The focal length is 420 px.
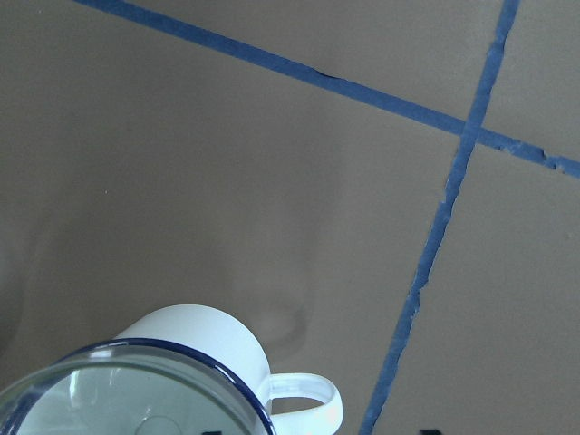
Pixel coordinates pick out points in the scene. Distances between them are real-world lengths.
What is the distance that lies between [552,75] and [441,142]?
81 mm

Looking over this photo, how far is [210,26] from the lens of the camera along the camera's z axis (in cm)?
25.3

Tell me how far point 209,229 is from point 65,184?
0.090 metres

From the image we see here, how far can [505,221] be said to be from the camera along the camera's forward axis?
0.258 m

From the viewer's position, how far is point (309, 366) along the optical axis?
25.6 cm

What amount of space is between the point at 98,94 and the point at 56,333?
145 millimetres

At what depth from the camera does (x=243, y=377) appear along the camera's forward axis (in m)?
0.198

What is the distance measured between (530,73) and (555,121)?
0.033 metres

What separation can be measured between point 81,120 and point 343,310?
19.4 cm

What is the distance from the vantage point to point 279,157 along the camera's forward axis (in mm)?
254

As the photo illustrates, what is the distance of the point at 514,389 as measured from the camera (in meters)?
0.260

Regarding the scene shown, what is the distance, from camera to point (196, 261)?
0.253 m

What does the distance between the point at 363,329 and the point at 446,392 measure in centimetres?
6.5

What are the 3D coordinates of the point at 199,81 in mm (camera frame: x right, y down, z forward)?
(-54, -83, 252)

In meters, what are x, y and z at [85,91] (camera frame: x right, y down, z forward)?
(-0.122, -0.076, 0.251)

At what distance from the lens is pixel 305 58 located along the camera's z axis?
0.254 metres

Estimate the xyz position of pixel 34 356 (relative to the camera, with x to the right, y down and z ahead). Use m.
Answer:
(-0.153, 0.082, 0.251)

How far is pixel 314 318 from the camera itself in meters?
0.255
